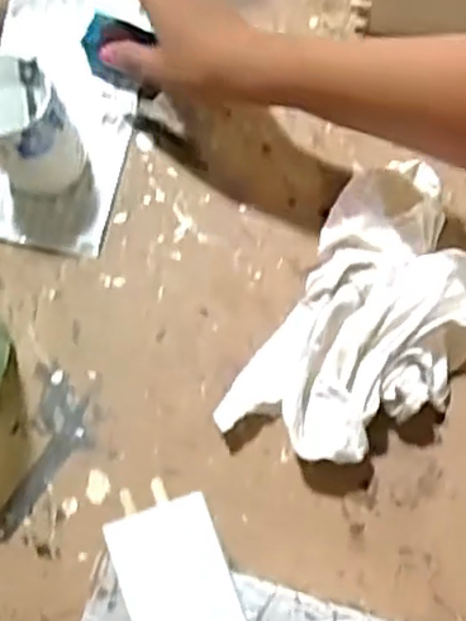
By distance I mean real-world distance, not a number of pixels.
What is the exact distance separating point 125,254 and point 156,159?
85 mm

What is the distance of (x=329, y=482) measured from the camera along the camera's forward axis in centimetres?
52.3

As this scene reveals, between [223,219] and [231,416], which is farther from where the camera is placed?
[223,219]

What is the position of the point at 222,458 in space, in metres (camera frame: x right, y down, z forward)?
(-0.008, 0.109, 0.546)

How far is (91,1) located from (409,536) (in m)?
0.52

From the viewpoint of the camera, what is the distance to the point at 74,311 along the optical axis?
0.61 m

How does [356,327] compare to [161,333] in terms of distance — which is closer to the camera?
[356,327]

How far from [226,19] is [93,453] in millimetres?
324

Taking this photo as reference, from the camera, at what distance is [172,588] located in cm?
44.7

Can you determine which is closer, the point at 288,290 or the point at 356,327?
the point at 356,327

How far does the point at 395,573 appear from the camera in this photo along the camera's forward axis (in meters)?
0.49

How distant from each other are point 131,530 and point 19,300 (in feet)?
0.76

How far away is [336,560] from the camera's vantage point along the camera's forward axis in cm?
50.5

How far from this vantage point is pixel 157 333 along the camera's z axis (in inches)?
23.35

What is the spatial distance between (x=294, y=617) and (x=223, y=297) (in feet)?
0.84

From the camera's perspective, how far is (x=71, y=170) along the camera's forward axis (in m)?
0.64

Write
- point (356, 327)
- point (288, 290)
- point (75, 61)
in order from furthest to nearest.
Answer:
point (75, 61)
point (288, 290)
point (356, 327)

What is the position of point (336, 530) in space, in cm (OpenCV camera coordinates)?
(7.3, 15.6, 51.2)

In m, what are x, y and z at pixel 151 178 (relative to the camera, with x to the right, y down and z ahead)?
(-0.062, -0.100, 0.646)

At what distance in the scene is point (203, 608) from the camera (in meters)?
0.44

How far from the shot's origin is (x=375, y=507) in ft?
1.69

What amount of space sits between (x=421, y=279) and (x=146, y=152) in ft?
0.85

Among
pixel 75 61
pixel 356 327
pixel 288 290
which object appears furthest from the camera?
pixel 75 61
